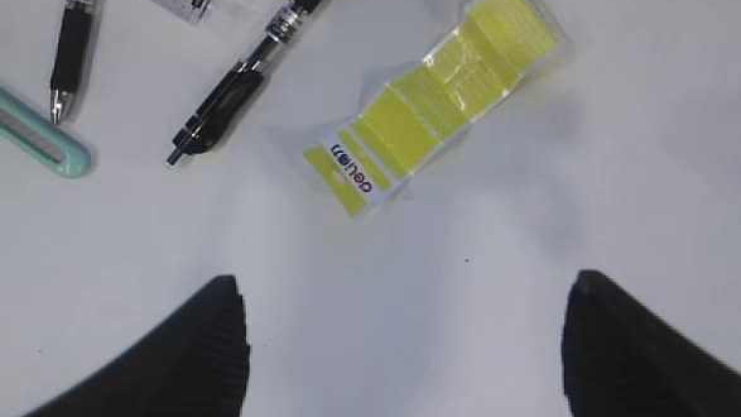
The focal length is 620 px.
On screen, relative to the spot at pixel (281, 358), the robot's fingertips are higher.
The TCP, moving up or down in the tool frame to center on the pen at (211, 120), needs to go 2.7 centimetres down.
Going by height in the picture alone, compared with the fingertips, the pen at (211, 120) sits higher.
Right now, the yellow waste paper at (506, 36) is 16.3 centimetres from the gripper tips.
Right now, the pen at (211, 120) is 18.9 centimetres from the gripper tips.
